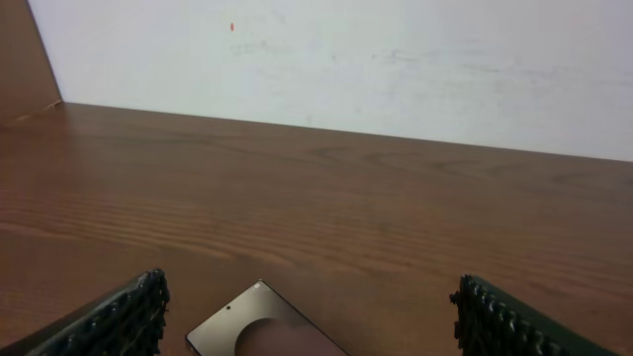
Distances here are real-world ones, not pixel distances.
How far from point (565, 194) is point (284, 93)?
0.49 meters

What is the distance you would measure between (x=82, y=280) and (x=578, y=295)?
47.2cm

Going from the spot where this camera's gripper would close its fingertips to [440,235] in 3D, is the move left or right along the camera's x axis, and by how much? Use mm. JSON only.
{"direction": "right", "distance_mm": 145}

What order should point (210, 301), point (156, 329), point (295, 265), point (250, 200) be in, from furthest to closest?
point (250, 200), point (295, 265), point (210, 301), point (156, 329)

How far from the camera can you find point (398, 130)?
2.000 feet

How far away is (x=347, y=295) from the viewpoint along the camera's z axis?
29.5cm

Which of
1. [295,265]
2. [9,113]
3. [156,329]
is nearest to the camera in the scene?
[156,329]

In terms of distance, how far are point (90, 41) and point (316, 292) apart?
0.59 meters

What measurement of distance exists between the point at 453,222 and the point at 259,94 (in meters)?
0.39

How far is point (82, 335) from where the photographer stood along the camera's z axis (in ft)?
0.20

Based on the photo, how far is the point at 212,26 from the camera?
534 millimetres

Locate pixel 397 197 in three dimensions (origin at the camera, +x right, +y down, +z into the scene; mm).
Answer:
(107, 25, 440)

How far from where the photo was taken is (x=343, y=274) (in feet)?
1.04

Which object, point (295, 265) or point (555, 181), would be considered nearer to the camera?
point (295, 265)

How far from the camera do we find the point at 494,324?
7.6 cm

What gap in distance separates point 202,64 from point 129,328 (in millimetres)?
571

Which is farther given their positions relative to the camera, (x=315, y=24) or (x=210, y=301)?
(x=315, y=24)

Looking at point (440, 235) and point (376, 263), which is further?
point (440, 235)

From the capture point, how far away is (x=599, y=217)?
445 mm

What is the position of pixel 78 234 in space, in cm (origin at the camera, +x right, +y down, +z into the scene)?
(-24.8, 5.8, 32.8)

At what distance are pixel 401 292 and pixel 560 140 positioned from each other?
1.698 ft

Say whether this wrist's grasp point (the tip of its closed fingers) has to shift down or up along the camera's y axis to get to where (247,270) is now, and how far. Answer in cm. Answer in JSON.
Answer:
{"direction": "down", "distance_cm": 5.5}

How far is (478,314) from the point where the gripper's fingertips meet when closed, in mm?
44

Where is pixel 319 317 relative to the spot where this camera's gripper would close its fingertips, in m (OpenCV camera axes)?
(0.002, 0.085, 0.177)

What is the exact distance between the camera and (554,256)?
1.199 ft

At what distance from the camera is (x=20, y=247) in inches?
12.12

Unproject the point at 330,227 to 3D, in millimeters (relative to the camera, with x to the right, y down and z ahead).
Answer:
(14, 57, 375)
